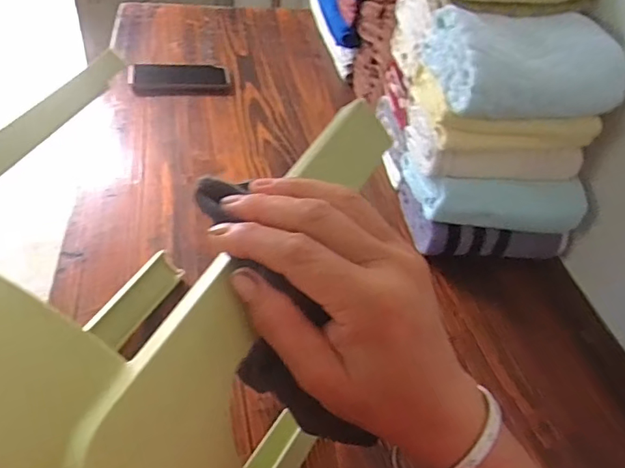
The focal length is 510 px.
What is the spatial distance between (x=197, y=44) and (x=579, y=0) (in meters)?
0.68

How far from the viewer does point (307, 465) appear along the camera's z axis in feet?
1.37

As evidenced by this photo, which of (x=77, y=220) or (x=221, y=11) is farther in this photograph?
(x=221, y=11)

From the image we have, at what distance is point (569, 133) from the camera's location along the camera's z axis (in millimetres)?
553

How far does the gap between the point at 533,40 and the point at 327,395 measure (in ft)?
1.54

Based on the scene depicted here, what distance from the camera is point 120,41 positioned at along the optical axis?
3.249 feet

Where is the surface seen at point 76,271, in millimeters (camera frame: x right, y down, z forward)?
(-260, 41, 550)

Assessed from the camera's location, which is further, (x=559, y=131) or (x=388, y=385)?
(x=559, y=131)

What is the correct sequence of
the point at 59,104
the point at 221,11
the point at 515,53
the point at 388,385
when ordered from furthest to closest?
the point at 221,11 → the point at 515,53 → the point at 59,104 → the point at 388,385

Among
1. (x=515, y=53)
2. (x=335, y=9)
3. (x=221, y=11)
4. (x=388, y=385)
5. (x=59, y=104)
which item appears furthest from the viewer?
(x=221, y=11)

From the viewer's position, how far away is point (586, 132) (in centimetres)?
55.9

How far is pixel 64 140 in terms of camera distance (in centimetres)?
71.3

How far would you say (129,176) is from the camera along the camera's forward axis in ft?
2.24

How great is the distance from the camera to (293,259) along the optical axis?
0.683 feet

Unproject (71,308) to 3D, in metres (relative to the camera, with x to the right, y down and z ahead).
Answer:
(-0.246, 0.076, 0.510)

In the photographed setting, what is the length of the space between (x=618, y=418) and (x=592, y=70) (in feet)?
1.11

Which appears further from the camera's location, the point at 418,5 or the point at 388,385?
the point at 418,5

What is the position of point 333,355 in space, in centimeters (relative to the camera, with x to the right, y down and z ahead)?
(0.9, 5.1, 21.4)

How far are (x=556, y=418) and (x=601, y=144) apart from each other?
0.953ft

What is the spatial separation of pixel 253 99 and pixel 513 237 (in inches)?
19.22

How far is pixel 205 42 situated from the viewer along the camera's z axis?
3.322 feet

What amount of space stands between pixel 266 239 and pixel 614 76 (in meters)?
0.47

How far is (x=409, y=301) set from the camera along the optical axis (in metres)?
0.21
